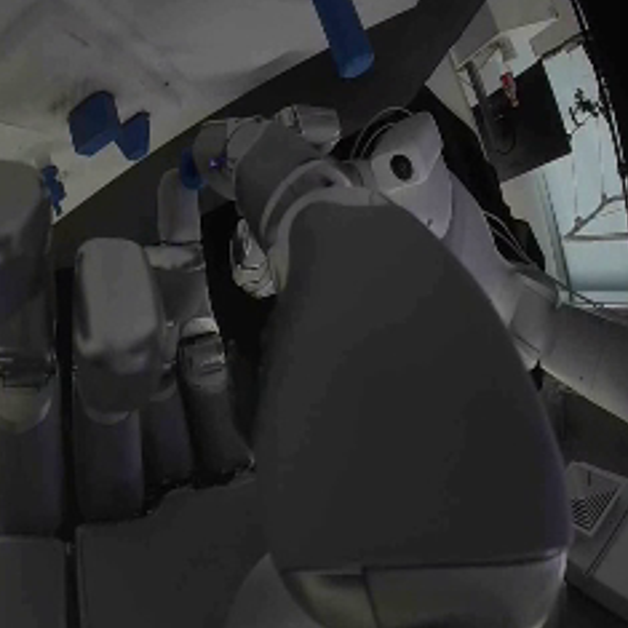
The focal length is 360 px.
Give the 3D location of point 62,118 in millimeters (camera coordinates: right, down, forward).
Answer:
(-118, -73, 132)

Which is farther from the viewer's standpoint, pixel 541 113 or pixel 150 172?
pixel 541 113

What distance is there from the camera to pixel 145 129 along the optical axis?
0.17 m

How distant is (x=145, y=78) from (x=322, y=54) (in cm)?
14.1

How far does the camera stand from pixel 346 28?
128mm

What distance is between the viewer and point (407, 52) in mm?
314

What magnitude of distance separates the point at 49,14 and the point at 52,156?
0.10 metres

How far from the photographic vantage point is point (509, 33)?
116.5cm

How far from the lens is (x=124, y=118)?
0.543 feet

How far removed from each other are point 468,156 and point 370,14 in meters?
1.30

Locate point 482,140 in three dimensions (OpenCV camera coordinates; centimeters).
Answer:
(78.2, -60.6, 146.9)

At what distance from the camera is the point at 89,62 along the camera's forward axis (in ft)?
0.36

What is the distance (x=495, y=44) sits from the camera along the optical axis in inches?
48.38

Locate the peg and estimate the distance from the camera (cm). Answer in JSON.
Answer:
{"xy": [338, 12], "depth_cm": 12.7}

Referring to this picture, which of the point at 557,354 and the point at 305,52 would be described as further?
the point at 557,354

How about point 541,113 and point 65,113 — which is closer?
point 65,113

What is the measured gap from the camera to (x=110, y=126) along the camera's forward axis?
0.447 feet

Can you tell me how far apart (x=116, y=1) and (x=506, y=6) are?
5.223 feet
